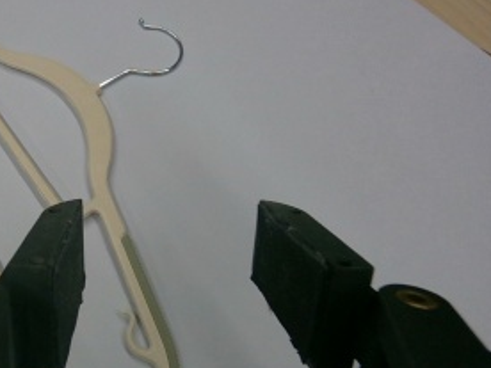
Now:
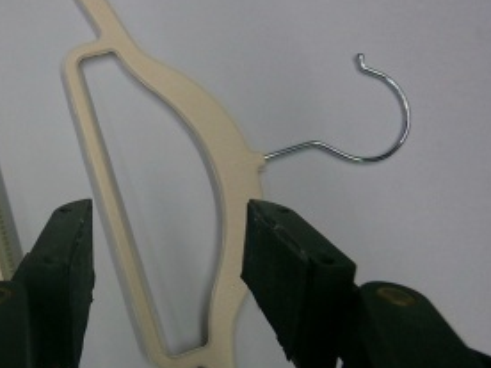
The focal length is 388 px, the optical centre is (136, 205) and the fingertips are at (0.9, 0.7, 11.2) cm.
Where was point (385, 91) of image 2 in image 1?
[163, 36]
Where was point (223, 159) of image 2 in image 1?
[74, 94]
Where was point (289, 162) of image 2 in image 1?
[117, 87]
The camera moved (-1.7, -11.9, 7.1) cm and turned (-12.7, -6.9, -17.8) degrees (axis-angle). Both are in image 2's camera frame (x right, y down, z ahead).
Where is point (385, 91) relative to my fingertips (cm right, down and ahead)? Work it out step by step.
Match in image 1: (163, 36)
Lens distortion: small
Without the rotation = (163, 36) rotated by (12.7, 6.9, 17.8) degrees = (291, -56)
Parallax in y = -56 - 91 = -147 px
Pixels from centre = -56 - 205 = -261 px
Depth = (focal length * move down - pixels from centre * move ahead) / parallax = (388 * (-11.9) - (-261) * 7.1) / (-147) = (-4617.2 - (-1853.1)) / (-147) = -2764.1 / (-147) = 18.8 cm
Right of the camera: about 12.2 cm
Down from the camera: about -5.6 cm
Offset = (right, down, depth) - fingertips = (12.2, -5.6, 18.8) - (0.9, 0.7, 11.2) = (11.3, -6.3, 7.6) cm
Between the fingers? no
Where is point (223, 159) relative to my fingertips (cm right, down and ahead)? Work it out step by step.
Match in image 1: (74, 94)
Lens distortion: small
Without the rotation = (74, 94) rotated by (12.7, 6.9, 17.8) degrees = (171, -13)
Parallax in y = -13 - 159 = -172 px
Pixels from centre = -13 - 205 = -218 px
Depth = (focal length * move down - pixels from centre * move ahead) / parallax = (388 * (-11.9) - (-218) * 7.1) / (-172) = (-4617.2 - (-1547.8)) / (-172) = -3069.4 / (-172) = 17.8 cm
Right of the camera = (x - centre x) * depth / focal length = (223 - 136) * 17.8 / 388 = 4.0 cm
Down from the camera = (y - centre y) * depth / focal length = (159 - 205) * 17.8 / 388 = -2.1 cm
Offset = (right, down, depth) - fingertips = (4.0, -2.1, 17.8) - (0.9, 0.7, 11.2) = (3.1, -2.8, 6.6) cm
Between the fingers? no
